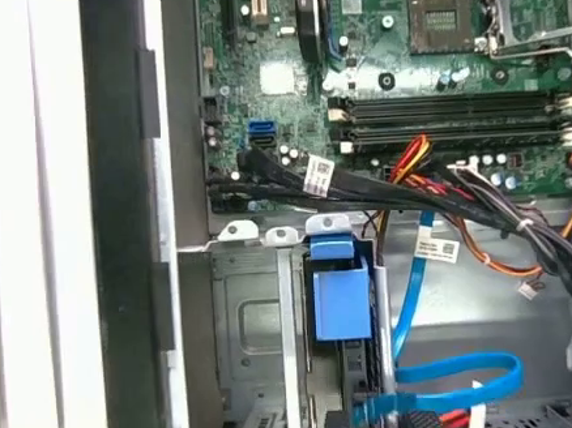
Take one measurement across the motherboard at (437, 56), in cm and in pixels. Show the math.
Actual size ≈ 24.0 cm
Edge pixels: (201, 56), (568, 56)
Size in the image = 568 − 201 = 367 px
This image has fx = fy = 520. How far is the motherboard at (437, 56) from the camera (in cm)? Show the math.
Distance = focal length × actual size ÷ size in the image = 520 × 24.0 ÷ 367 = 34.0 cm
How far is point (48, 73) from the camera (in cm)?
35.2
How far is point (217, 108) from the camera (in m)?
0.331
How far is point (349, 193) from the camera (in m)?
0.268
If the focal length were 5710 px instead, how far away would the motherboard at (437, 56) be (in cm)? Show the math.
Distance = focal length × actual size ÷ size in the image = 5710 × 24.0 ÷ 367 = 373.4 cm
